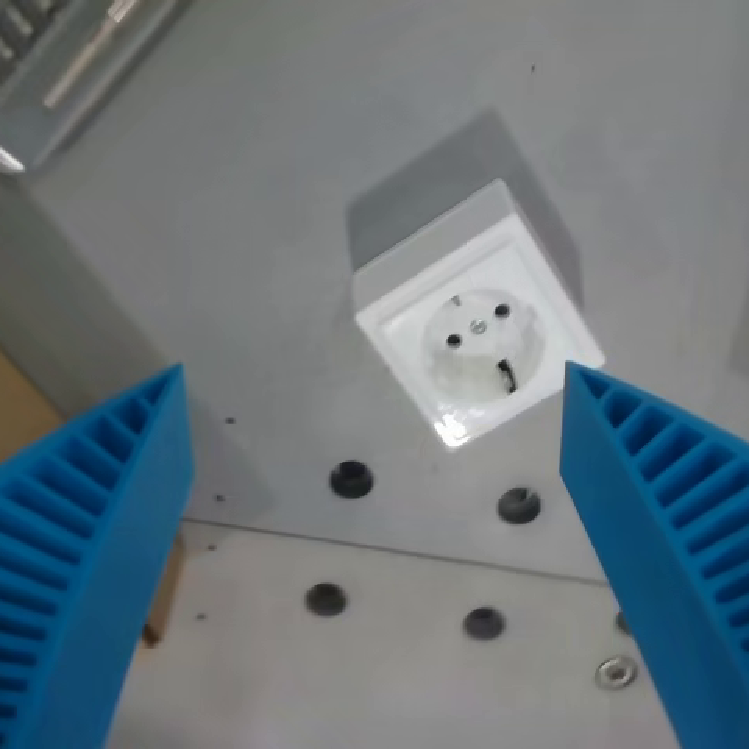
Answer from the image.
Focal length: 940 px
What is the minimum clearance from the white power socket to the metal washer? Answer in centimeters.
15.5
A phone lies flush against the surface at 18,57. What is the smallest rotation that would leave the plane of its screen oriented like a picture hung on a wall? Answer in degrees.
87
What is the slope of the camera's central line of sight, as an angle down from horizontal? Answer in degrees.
66
